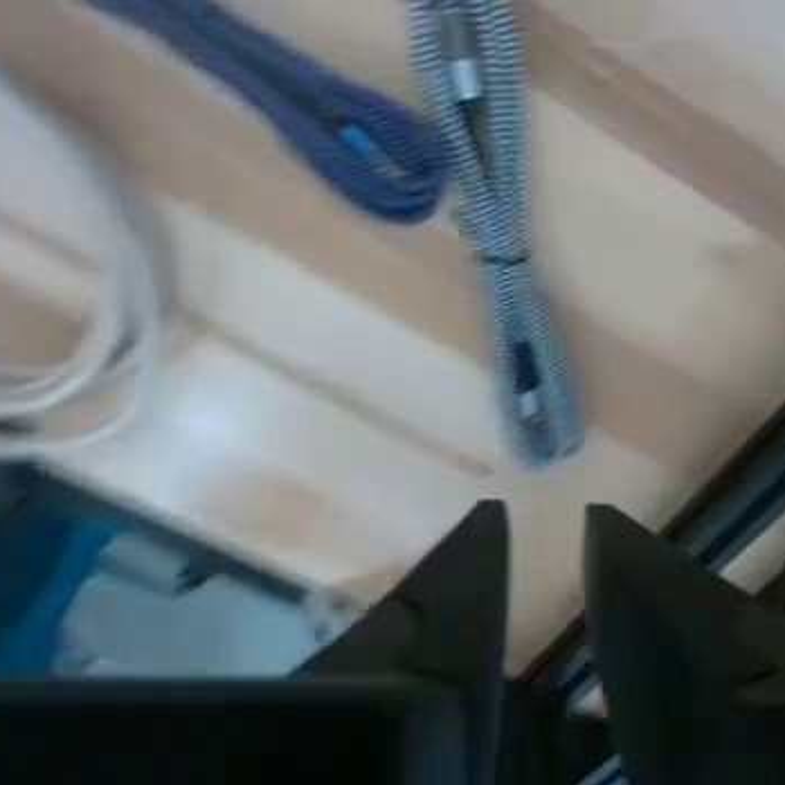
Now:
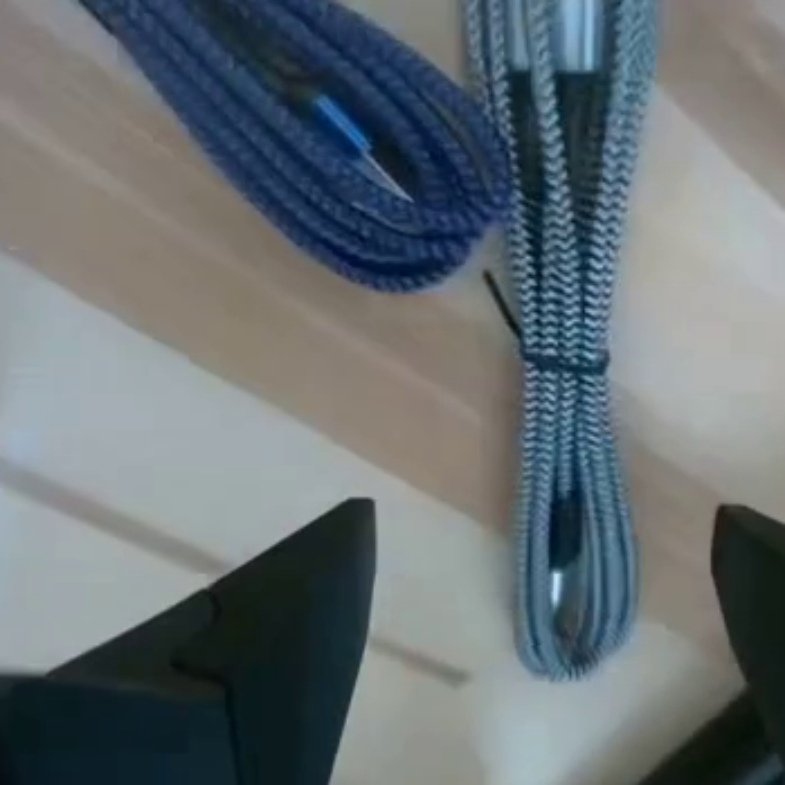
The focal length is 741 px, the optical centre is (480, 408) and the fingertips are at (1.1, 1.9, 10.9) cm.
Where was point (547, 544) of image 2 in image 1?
[513, 376]
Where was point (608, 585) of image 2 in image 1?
[557, 404]
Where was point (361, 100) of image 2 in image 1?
[370, 126]
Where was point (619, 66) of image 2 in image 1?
[494, 91]
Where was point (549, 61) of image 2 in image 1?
[451, 96]
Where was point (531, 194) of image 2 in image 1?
[462, 165]
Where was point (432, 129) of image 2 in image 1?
[401, 138]
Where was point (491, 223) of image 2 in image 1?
[447, 183]
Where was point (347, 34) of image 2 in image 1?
[360, 99]
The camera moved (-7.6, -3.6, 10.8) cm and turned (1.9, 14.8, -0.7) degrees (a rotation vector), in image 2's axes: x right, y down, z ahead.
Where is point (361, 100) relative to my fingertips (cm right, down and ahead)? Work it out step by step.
In image 1: (370, 126)
Lens distortion: small
Without the rotation = (370, 126) rotated by (-1.9, -14.8, 0.7) degrees = (168, 131)
Disparity in x = 168 - 361 = -193 px
Pixels from centre = 168 - 480 = -312 px
Depth = (focal length * move right - pixels from centre * move ahead) / disparity = (741 * (-7.6) - (-312) * 10.8) / (-193) = (-5631.6 - (-3369.6)) / (-193) = -2262 / (-193) = 11.7 cm
Right of the camera = (x - centre x) * depth / focal length = (361 - 480) * 11.7 / 741 = -1.9 cm
Down from the camera = (y - centre y) * depth / focal length = (100 - 408) * 11.7 / 741 = -4.9 cm
Offset = (right, down, depth) - fingertips = (-1.9, -4.9, 11.7) - (1.1, 1.9, 10.9) = (-3.0, -6.8, 0.8) cm
Would closing now pinch that exact spot? no
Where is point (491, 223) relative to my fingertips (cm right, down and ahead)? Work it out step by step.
In image 1: (447, 183)
Lens distortion: small
Without the rotation = (447, 183) rotated by (-1.9, -14.8, 0.7) degrees = (253, 198)
Disparity in x = 253 - 491 = -238 px
Pixels from centre = 253 - 480 = -227 px
Depth = (focal length * move right - pixels from centre * move ahead) / disparity = (741 * (-7.6) - (-227) * 10.8) / (-238) = (-5631.6 - (-2451.6)) / (-238) = -3180 / (-238) = 13.4 cm
Right of the camera = (x - centre x) * depth / focal length = (491 - 480) * 13.4 / 741 = 0.2 cm
Down from the camera = (y - centre y) * depth / focal length = (223 - 408) * 13.4 / 741 = -3.3 cm
Offset = (right, down, depth) - fingertips = (0.2, -3.3, 13.4) - (1.1, 1.9, 10.9) = (-0.9, -5.2, 2.5) cm
Would closing now pinch that exact spot? no
